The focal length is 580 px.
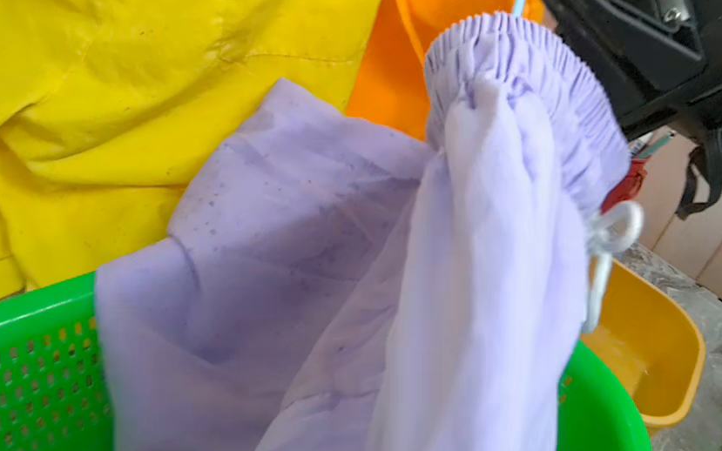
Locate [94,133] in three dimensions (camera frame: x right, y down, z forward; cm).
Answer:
(-17.3, -5.9, 40.6)

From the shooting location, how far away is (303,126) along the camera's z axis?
0.321m

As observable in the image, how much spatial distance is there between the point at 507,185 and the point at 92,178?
384 mm

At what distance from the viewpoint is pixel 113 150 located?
41.9 cm

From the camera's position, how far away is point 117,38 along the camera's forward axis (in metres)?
0.388

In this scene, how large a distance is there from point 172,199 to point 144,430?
7.30 inches

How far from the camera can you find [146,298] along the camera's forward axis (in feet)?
0.982

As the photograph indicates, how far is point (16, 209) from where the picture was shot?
1.371ft

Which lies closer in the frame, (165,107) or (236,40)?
(236,40)

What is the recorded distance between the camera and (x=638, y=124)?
0.781ft

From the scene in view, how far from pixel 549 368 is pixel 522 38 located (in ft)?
0.242

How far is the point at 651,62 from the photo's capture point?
0.701ft

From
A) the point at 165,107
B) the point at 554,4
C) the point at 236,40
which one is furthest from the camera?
the point at 165,107

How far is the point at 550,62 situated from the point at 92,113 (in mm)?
341

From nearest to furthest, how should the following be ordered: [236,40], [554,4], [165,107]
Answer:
[554,4] → [236,40] → [165,107]

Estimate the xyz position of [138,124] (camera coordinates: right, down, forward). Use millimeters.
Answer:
(-148, -66, 413)

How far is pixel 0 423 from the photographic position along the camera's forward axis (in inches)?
12.79

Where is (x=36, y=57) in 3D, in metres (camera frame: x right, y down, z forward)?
(-0.207, -0.104, 0.396)

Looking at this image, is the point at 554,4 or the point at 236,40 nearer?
the point at 554,4

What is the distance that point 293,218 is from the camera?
12.11 inches

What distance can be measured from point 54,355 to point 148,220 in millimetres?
130

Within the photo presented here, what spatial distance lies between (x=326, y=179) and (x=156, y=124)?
171mm
